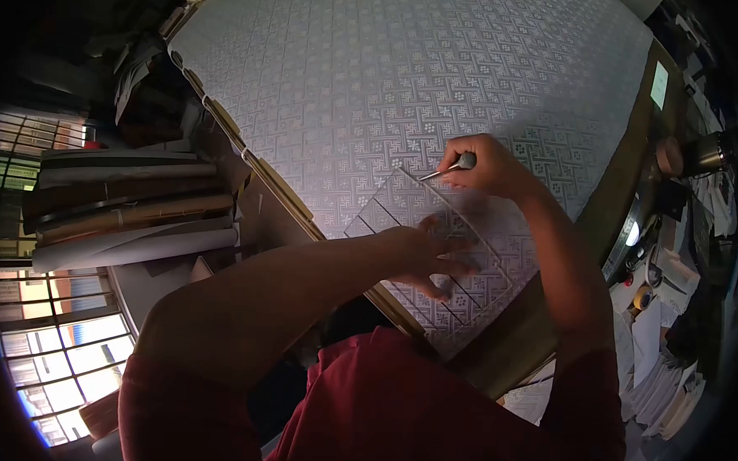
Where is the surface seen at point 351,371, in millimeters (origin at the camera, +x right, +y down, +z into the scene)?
(-25, 206, 334)

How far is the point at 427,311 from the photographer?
400 millimetres

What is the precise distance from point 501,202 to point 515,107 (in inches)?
6.98

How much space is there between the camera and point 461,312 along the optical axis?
384 mm

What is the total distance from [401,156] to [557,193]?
27.9cm

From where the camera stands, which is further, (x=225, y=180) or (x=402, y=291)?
(x=225, y=180)

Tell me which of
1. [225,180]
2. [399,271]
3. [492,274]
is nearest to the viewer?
[399,271]

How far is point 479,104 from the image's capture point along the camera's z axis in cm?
37.3

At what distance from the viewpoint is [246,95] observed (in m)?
0.495

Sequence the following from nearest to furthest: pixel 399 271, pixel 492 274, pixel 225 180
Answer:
pixel 399 271
pixel 492 274
pixel 225 180

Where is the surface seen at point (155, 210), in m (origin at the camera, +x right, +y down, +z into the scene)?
(-1.194, -0.100, 1.054)

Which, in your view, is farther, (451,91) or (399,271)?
(451,91)

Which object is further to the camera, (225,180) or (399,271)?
(225,180)

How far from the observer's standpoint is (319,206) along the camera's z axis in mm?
445

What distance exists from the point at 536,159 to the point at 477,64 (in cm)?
20.6

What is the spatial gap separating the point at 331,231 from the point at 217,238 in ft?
4.555

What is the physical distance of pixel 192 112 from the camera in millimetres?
1773

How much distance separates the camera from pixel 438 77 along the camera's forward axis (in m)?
0.389

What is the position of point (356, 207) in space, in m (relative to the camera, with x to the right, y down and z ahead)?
(-0.021, -0.039, 0.428)

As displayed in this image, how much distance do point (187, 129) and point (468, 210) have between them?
2.394m

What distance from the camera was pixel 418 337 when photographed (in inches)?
16.01

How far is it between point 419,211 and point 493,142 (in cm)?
16.4

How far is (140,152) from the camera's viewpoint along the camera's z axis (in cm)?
132.8
